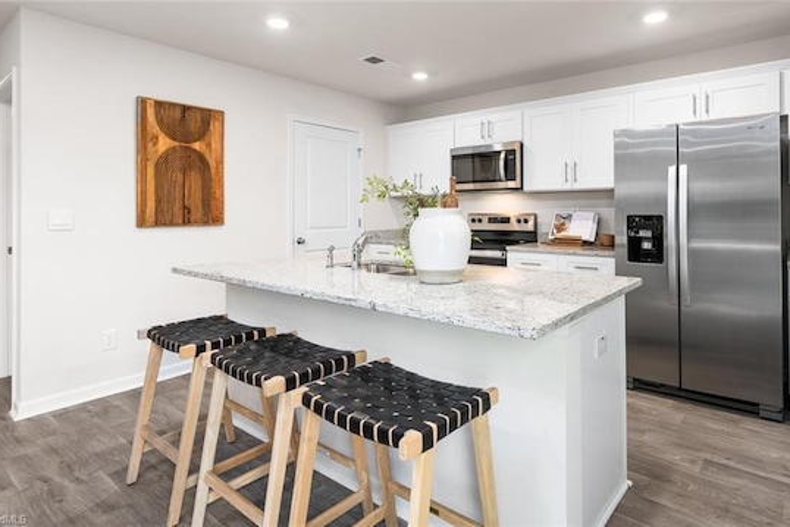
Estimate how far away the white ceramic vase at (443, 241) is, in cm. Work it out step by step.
Endpoints: (439, 207), (439, 284)
Real size ≈ 29.3 cm
Apparent size = 284 - 207 = 77 px
Focal length ≈ 490 px
Distance = focal length × real size / apparent size = 490 × 29.3 / 77 = 186.5 cm
